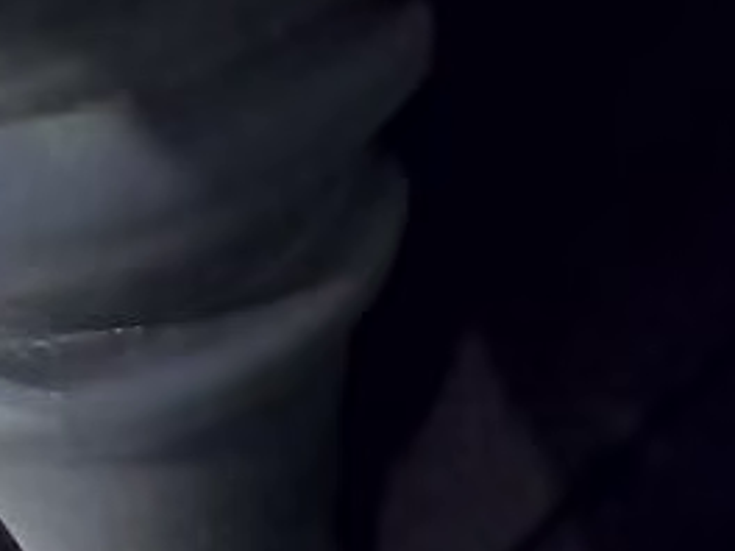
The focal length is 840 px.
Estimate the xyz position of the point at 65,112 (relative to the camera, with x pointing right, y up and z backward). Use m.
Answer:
(-0.017, 0.009, -0.049)

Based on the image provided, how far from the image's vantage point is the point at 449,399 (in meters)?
0.084

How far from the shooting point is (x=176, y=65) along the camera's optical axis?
48 millimetres

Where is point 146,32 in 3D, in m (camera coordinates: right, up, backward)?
(-0.012, 0.013, -0.046)

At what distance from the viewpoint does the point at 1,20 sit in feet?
0.140

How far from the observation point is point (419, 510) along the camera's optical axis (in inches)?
3.31

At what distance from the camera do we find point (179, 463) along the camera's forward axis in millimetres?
62

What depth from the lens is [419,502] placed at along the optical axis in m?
0.084

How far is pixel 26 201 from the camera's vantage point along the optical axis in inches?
1.97

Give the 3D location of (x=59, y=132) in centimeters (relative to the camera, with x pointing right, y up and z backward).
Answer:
(-1.7, 0.8, -4.9)

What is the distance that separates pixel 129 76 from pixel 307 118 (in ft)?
0.036

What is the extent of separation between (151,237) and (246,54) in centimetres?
1.2

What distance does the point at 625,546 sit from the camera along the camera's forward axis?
8.0cm

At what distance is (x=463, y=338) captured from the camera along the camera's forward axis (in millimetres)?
83
